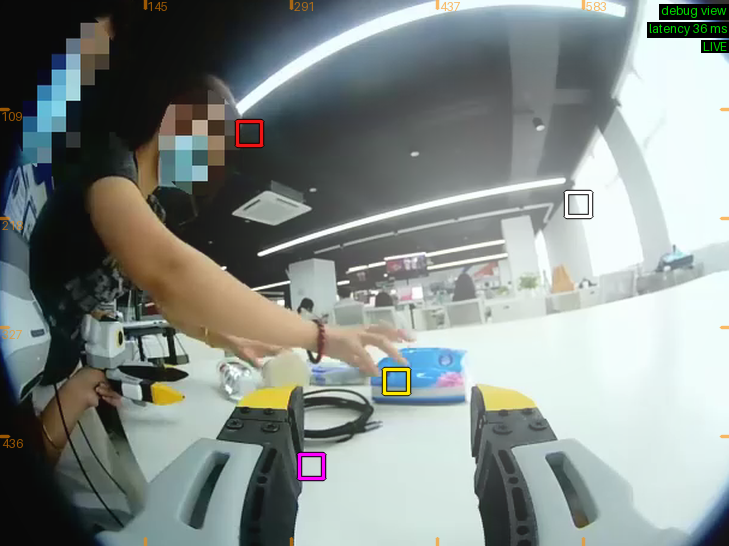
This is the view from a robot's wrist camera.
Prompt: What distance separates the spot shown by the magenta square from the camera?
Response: 0.18 metres

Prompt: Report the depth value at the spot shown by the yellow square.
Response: 0.33 metres

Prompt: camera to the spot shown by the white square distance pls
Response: 3.64 metres

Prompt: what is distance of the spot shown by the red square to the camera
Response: 2.47 metres

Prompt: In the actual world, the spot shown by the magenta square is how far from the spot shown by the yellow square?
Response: 0.18 metres

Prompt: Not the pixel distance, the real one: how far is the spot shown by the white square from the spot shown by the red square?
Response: 5.75 metres

